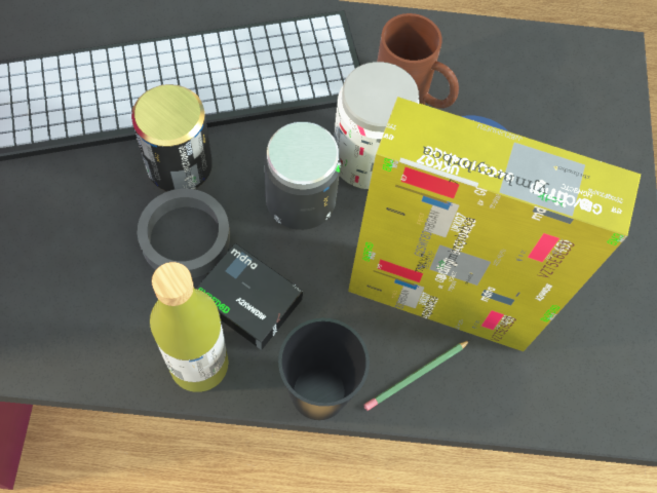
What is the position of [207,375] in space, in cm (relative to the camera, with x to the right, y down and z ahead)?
(-11.6, 12.4, 80.3)

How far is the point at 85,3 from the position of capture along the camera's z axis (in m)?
1.04

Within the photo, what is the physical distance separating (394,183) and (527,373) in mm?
318

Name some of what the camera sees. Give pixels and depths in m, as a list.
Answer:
- mug (417,45): 0.961 m
- jar (302,175): 0.831 m
- box (484,224): 0.671 m

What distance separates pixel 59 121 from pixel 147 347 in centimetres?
28.5

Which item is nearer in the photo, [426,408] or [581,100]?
[426,408]

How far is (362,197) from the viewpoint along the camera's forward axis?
0.95 m

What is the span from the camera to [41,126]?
946 millimetres

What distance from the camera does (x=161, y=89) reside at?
2.824ft

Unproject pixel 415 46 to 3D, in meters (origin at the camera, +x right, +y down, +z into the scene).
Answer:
(0.100, -0.230, 0.964)

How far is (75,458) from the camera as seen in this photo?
5.040ft

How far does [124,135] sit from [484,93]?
0.43m

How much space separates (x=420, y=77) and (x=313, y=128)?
150mm

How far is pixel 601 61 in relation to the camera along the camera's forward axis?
1.04 metres

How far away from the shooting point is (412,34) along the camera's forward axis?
94.7 centimetres

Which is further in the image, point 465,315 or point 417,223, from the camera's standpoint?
point 465,315

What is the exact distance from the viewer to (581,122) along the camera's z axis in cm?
100.2

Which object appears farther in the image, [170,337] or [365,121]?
[365,121]
